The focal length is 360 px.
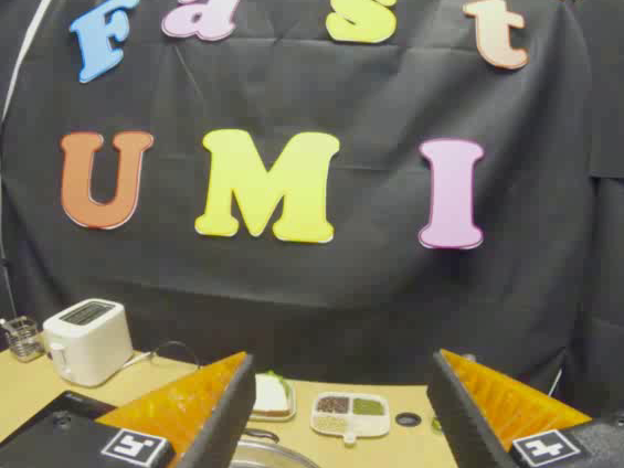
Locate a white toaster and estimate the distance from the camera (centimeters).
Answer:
[87, 341], 62.2 centimeters

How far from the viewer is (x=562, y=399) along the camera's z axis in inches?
29.50

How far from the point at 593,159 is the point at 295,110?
862 millimetres

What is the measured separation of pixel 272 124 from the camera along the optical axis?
880 millimetres

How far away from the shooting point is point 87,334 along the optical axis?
24.61 inches

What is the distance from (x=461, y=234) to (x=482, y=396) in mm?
810

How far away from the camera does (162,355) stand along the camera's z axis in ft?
2.76

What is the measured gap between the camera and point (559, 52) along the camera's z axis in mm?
742

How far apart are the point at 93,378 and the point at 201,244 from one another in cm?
47.7

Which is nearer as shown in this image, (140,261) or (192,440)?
(192,440)

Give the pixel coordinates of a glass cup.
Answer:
[23,338]

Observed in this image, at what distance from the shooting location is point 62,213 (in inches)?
32.87

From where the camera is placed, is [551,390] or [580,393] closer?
[580,393]

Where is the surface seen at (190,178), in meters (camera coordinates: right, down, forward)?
(-0.322, -0.164, 0.888)

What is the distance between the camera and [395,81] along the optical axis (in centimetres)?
83.0

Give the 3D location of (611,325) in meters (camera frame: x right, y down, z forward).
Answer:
(0.754, 0.277, 0.638)

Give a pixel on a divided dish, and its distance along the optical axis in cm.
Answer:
(351, 413), 64.1 cm

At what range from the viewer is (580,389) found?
685mm

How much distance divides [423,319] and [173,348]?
66.5cm

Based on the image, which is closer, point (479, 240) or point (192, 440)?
point (192, 440)
